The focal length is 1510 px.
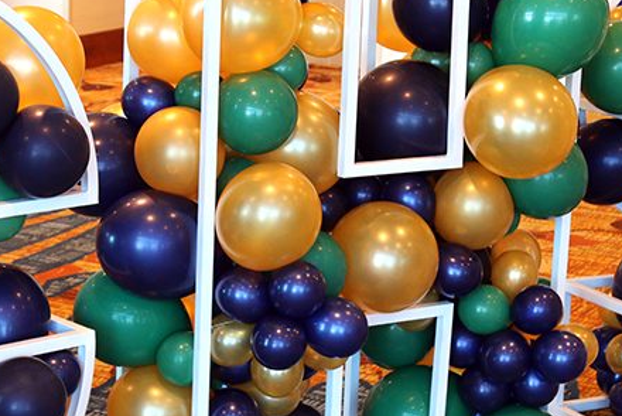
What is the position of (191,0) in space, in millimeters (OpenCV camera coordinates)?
(-237, -410, 2998)

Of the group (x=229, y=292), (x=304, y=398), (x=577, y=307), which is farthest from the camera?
(x=577, y=307)

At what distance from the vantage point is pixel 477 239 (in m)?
3.38

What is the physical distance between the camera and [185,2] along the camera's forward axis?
3.03m

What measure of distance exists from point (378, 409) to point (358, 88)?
0.80 m

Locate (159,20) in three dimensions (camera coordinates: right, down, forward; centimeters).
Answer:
(-32, -39, 315)

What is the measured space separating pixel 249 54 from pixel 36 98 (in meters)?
0.43

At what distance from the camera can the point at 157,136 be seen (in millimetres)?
3066

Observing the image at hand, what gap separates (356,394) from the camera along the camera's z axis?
3.74 m

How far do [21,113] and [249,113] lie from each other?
47cm

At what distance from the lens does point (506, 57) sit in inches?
129

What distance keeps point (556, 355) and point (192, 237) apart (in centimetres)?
92

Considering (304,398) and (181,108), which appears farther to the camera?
(304,398)

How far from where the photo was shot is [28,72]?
289cm

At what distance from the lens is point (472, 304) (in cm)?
344

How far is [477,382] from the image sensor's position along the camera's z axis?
351 centimetres

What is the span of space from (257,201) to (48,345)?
489 millimetres

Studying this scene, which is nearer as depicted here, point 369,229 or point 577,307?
point 369,229

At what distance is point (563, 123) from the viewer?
317 cm

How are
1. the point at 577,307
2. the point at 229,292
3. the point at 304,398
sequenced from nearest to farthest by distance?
the point at 229,292 < the point at 304,398 < the point at 577,307

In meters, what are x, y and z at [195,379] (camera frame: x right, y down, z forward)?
(-0.23, 0.35, 3.07)

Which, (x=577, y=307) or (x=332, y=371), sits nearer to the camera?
(x=332, y=371)

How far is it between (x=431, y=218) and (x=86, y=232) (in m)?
2.69
